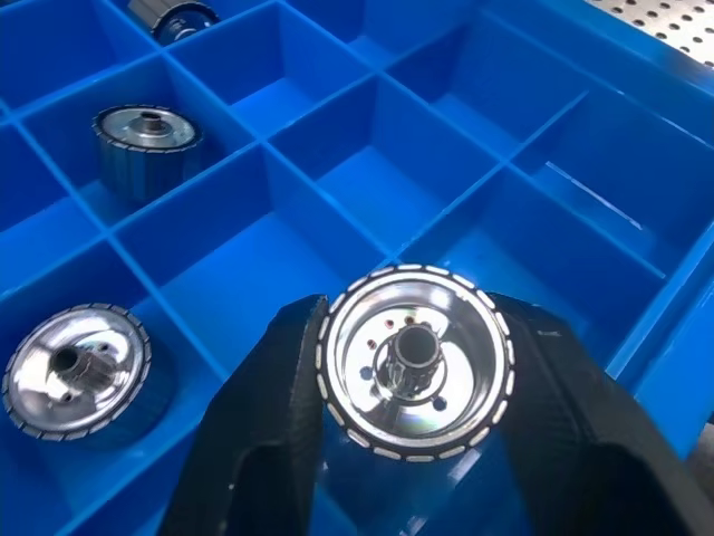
**Question:** For this image, determine the depth of the spot at pixel (421, 424).
**Answer:** Roughly 3.2 in.

**Question:** Judging by depth only, is the spot at pixel (89, 394) nearer to the viewer than the spot at pixel (495, 27)?
**Answer:** Yes.

**Question:** Report the point-to-point distance between the spot at pixel (495, 27) and the spot at pixel (582, 324).
**Answer:** It's about 4.6 in.

**Question:** Compute the depth of the spot at pixel (406, 152) in camera coordinates.
**Answer:** It's roughly 6.6 in from the lens.

**Question:** Which has the larger distance to the camera, the spot at pixel (220, 391) or the spot at pixel (662, 66)?
**Answer:** The spot at pixel (662, 66) is the more distant one.

